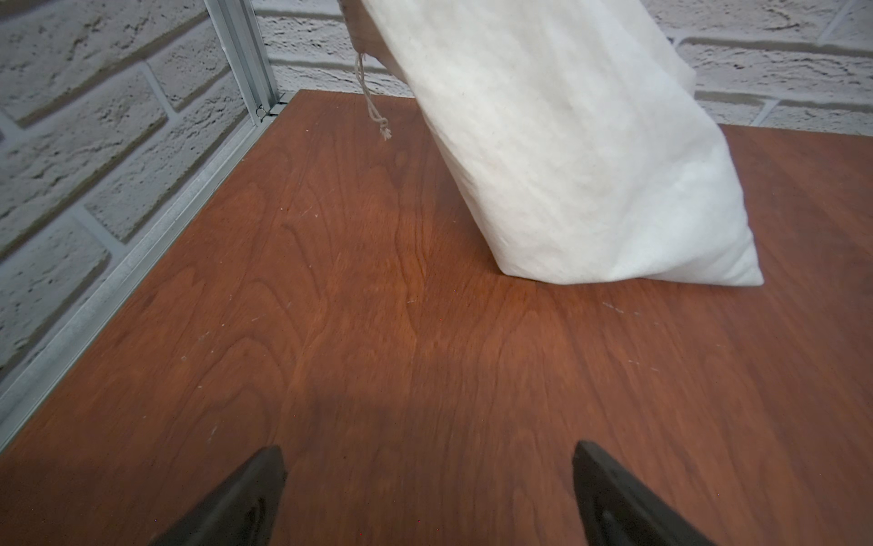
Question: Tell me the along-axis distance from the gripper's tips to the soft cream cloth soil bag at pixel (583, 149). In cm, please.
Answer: 9.9cm

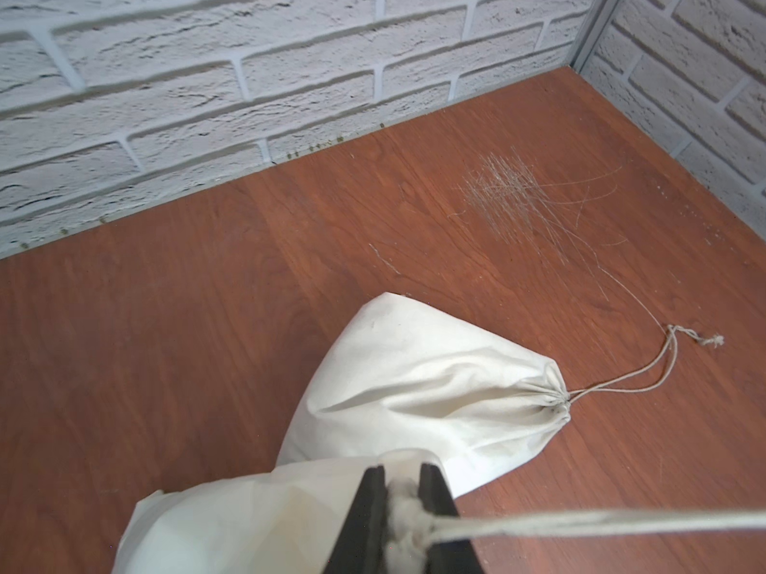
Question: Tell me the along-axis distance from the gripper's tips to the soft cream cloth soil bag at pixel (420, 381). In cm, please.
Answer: 12.0cm

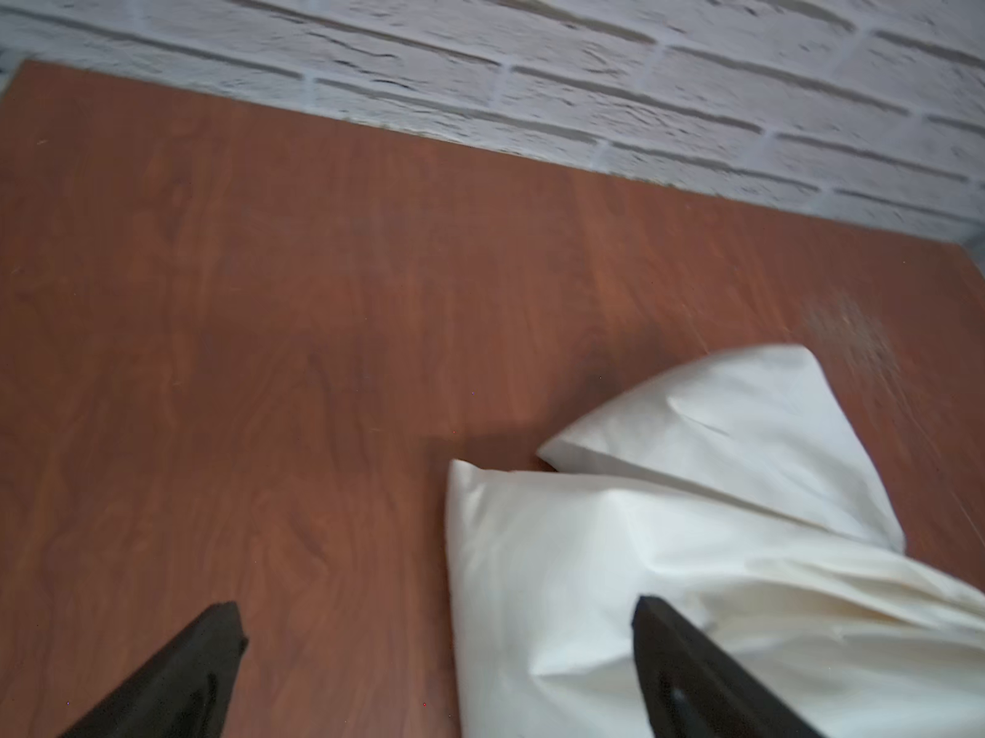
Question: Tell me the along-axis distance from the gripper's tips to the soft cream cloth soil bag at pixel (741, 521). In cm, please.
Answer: 10.8cm

